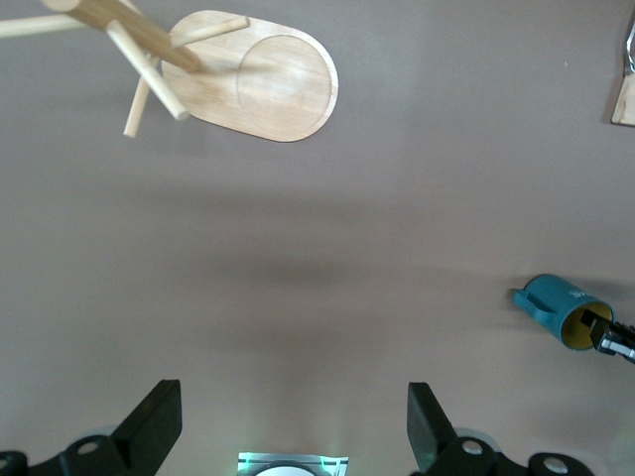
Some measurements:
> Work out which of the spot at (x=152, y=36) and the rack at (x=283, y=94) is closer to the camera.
The spot at (x=152, y=36).
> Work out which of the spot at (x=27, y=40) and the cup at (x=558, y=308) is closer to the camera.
The spot at (x=27, y=40).
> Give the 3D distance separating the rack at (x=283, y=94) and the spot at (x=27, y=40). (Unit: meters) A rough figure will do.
0.31 meters.
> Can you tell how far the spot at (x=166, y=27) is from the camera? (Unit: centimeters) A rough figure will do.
46 centimeters.
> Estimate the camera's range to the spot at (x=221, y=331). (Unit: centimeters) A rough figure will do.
59 centimeters.
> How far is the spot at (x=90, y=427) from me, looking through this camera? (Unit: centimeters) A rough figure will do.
63 centimeters.
